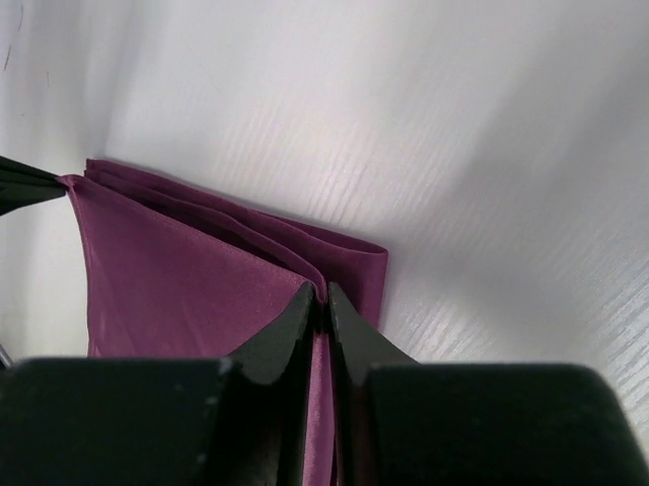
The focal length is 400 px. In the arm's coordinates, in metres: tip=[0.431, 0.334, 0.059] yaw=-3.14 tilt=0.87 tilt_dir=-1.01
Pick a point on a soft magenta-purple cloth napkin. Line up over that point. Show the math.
Soft magenta-purple cloth napkin: at (193, 270)
Going straight down, the gripper lands at: (355, 274)
Offset right in the image ≈ -0.105 m
Offset up in the image ≈ -0.013 m
Image right, in the arm's axes = (cos(yaw), sin(yaw)) = (cos(-3.14), sin(-3.14)) = (-1.000, -0.002)
Image up, in the arm's axes = (-sin(yaw), cos(yaw)) = (0.002, -1.000)
Move = offset right * image right + offset up * image up = -0.105 * (-1.000, -0.002) + (-0.013) * (0.002, -1.000) = (0.105, 0.013) m
New position = tip + move = (0.431, 0.334) + (0.105, 0.013) = (0.536, 0.347) m
Distance to move = sqrt(0.105^2 + 0.013^2) = 0.106 m
Lined up before the move (within 0.02 m)? 0.106 >= 0.02, so no
